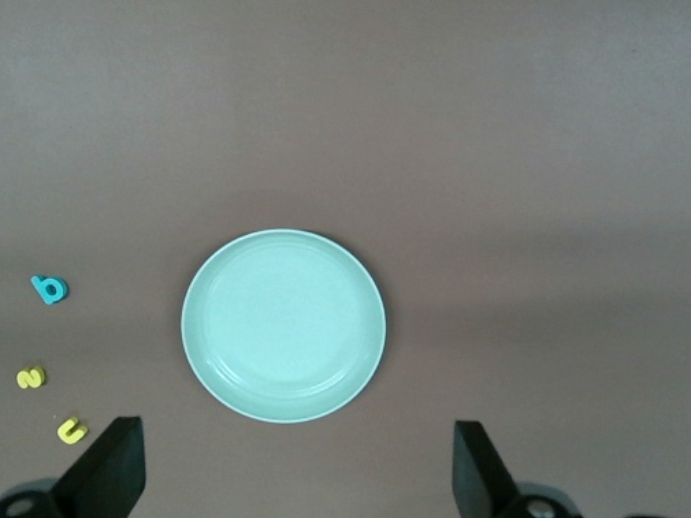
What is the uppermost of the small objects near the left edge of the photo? A blue letter-shaped piece
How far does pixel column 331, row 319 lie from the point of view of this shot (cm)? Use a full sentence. Pixel column 331, row 319 is at a depth of 53.6 cm.
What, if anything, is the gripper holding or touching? The gripper is not holding or touching anything.
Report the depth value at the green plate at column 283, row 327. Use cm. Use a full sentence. The depth of the green plate at column 283, row 327 is 53.8 cm.
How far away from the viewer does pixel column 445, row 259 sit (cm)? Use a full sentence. The distance from the camera to pixel column 445, row 259 is 52.6 cm.
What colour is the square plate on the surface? The plate is round, and it is pale turquoise.
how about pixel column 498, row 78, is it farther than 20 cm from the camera Yes.
